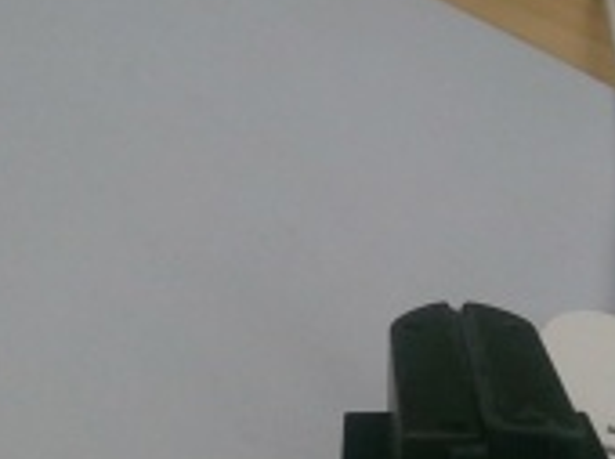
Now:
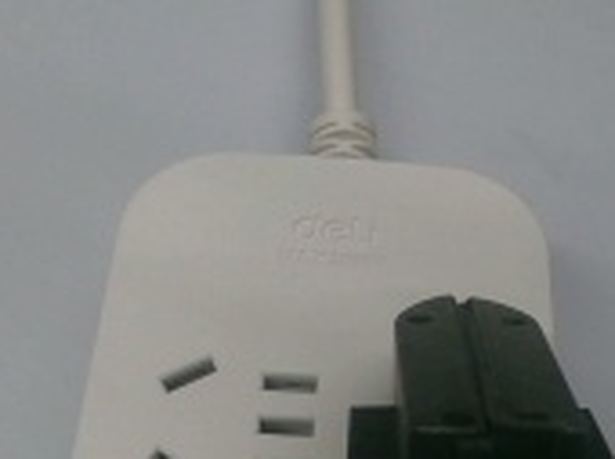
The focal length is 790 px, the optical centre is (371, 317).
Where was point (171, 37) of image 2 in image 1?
[537, 237]
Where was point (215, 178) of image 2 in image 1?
[587, 324]
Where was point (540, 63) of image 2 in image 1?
out of view
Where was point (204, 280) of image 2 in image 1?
[580, 372]
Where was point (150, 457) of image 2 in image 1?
hidden
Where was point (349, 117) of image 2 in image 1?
out of view
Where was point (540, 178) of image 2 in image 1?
out of view
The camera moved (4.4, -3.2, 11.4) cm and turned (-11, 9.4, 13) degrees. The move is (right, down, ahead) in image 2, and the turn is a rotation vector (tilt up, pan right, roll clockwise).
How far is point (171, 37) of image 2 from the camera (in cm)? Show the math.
Match in image 1: (537, 237)
Lens distortion: small
With the camera's turn undone = (537, 237) rotated by (11, -9.4, -13) degrees = (370, 61)
Parallax in x = 370 - 171 = 199 px
Pixels from centre = 370 - 371 = -1 px
Depth = (focal length * move right - pixels from centre * move ahead) / parallax = (790 * 4.4 - (-1) * 11.4) / 199 = (3476 - (-11.4)) / 199 = 3487.4 / 199 = 17.5 cm
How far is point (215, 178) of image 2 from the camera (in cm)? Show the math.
Match in image 1: (587, 324)
Lens distortion: small
With the camera's turn undone = (587, 324) rotated by (11, -9.4, -13) degrees = (435, 140)
Parallax in x = 435 - 215 = 220 px
Pixels from centre = 435 - 371 = 64 px
Depth = (focal length * move right - pixels from centre * move ahead) / parallax = (790 * 4.4 - 64 * 11.4) / 220 = (3476 - 729.6) / 220 = 2746.4 / 220 = 12.5 cm
